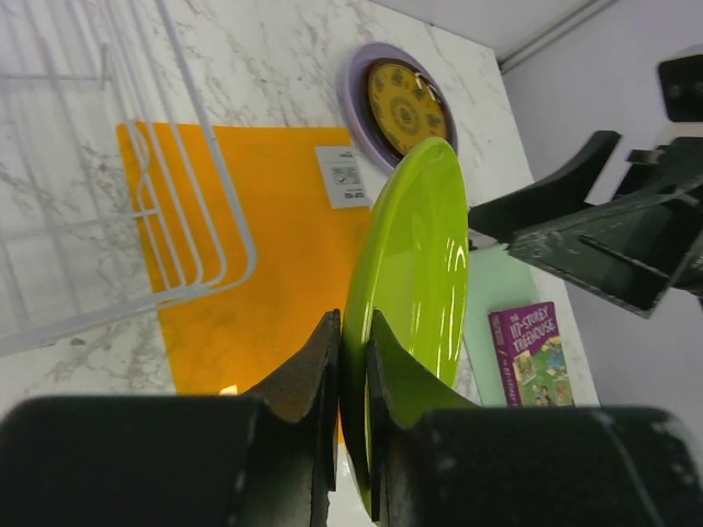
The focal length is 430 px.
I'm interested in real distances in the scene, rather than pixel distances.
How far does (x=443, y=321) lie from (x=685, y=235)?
13.0 centimetres

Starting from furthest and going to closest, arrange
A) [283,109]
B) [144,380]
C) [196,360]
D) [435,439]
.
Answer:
[283,109] → [196,360] → [144,380] → [435,439]

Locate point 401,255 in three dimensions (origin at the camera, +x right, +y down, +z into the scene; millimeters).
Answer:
(19, -4, 193)

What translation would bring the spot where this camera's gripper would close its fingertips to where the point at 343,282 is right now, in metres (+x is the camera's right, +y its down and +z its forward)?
(-0.014, 0.000, 0.299)

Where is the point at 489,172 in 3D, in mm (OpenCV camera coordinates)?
(213, -149, 698)

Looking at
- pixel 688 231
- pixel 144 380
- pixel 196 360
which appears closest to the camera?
pixel 688 231

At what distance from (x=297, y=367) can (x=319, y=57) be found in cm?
50.4

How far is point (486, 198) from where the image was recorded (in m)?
0.674

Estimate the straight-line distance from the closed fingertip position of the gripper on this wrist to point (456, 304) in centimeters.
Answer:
9.7

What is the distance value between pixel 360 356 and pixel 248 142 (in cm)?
36.6

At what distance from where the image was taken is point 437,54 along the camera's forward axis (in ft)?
2.261

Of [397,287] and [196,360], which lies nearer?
[397,287]

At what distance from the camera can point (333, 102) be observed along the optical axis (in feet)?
1.681

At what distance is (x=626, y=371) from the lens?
774mm

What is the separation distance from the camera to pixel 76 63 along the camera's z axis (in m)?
0.341

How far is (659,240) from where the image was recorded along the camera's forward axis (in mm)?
222

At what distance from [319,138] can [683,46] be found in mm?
615

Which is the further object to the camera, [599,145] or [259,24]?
[259,24]

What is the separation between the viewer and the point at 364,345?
0.367 feet

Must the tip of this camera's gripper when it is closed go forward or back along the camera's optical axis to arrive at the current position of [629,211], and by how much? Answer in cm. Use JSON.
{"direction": "forward", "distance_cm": 7.0}

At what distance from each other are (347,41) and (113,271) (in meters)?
0.414

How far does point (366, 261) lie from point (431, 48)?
0.664 meters

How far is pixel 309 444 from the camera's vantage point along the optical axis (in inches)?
1.84

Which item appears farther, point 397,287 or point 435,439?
point 397,287

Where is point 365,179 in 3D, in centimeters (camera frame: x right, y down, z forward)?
(0.8, -10.2, 51.4)

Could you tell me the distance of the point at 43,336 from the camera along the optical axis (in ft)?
0.929

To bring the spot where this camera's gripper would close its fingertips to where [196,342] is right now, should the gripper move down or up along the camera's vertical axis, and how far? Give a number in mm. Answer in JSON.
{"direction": "down", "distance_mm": 44}
